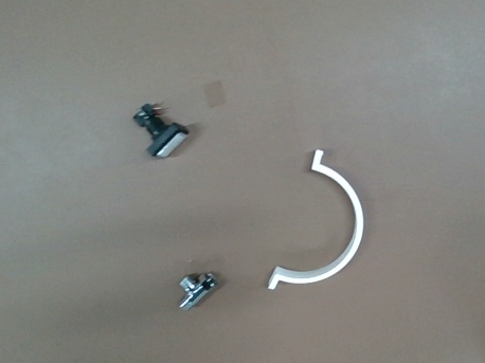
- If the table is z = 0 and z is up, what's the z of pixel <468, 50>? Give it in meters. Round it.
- 0.00 m
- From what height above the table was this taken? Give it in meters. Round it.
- 0.54 m
